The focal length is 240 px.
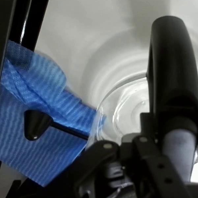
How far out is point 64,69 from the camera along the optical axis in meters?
0.28

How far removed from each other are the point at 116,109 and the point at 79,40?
8.9cm

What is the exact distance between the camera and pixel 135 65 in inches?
10.27

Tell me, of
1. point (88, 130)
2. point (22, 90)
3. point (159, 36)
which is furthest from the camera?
point (88, 130)

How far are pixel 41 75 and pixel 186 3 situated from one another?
17.0 centimetres

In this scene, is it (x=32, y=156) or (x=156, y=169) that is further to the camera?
(x=32, y=156)

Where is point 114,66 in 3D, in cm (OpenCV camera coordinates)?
(1.8, -3.6, 26.6)

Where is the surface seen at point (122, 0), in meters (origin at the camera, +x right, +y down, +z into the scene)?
(0.022, -0.093, 0.228)

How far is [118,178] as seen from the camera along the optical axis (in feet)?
0.39

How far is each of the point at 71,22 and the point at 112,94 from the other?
91 mm

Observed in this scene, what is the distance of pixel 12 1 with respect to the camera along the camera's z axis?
8.49 inches

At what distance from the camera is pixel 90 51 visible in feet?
0.86

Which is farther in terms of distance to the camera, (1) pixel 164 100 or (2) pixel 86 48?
(2) pixel 86 48

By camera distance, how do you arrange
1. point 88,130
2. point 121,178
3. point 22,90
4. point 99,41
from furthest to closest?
point 88,130, point 22,90, point 99,41, point 121,178

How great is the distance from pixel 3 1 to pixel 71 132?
0.542ft

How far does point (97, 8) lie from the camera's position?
236 millimetres

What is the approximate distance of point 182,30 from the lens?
173 mm

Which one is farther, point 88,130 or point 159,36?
point 88,130

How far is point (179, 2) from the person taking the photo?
219 mm

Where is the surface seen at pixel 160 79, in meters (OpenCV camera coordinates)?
(0.039, -0.013, 0.150)

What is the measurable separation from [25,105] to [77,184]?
21.7cm

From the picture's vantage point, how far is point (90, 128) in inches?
12.18

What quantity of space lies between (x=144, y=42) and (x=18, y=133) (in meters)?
0.20
